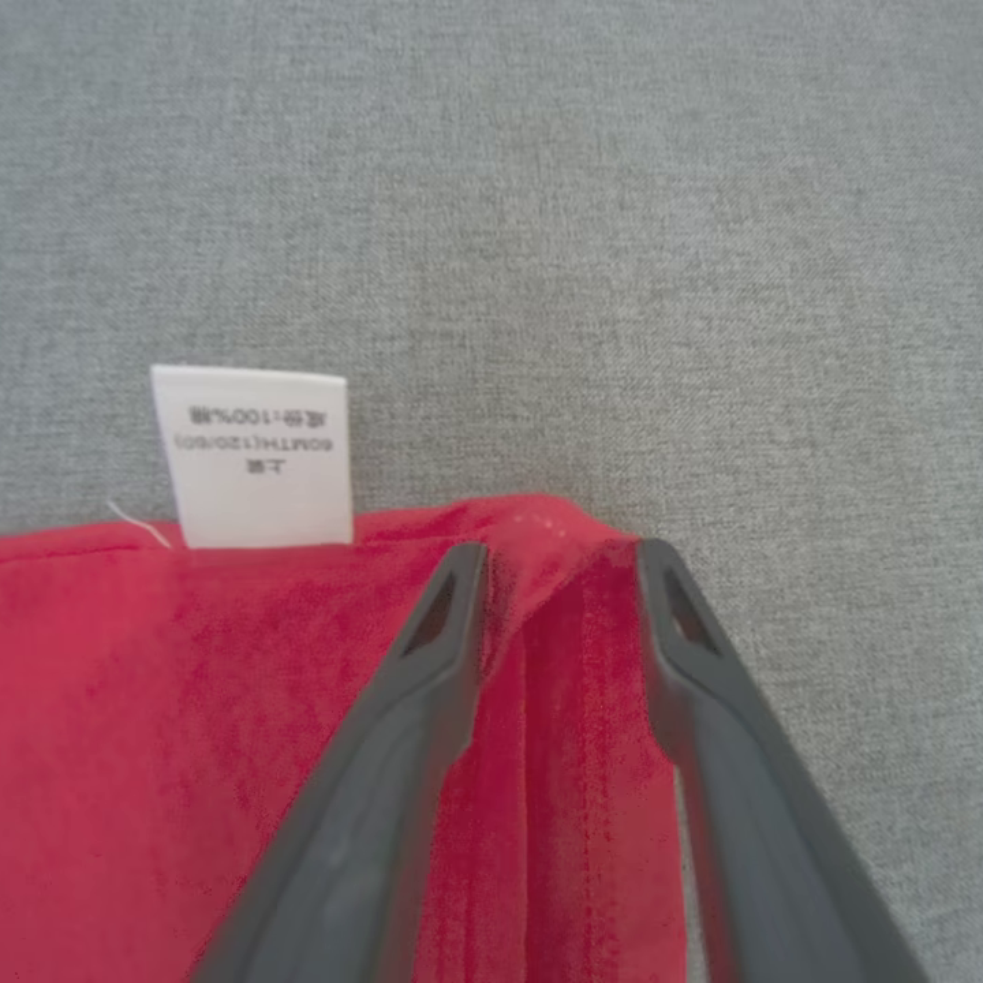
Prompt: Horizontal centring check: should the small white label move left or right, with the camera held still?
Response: Right.

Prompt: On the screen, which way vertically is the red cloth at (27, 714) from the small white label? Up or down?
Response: Down.

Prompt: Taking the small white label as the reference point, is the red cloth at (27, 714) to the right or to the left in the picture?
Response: Left.

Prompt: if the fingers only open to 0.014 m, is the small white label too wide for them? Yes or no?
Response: Yes.

